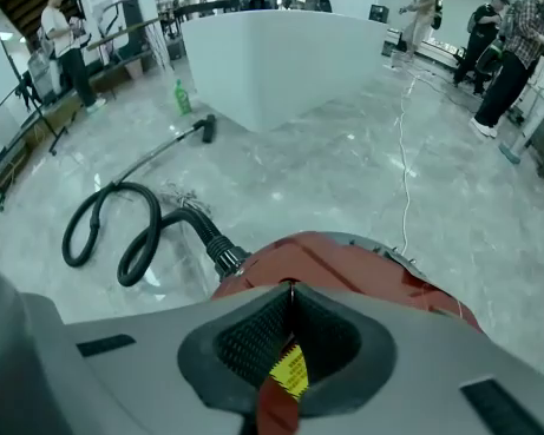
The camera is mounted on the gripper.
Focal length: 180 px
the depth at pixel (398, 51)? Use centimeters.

242.6 cm

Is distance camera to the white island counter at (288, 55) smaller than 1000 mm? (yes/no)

Yes

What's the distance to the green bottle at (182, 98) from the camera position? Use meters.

0.991 m

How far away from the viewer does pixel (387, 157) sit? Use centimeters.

75.3 cm

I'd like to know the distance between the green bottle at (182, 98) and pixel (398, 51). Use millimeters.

4801 mm

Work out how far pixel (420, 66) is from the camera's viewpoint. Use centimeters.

185.6 cm

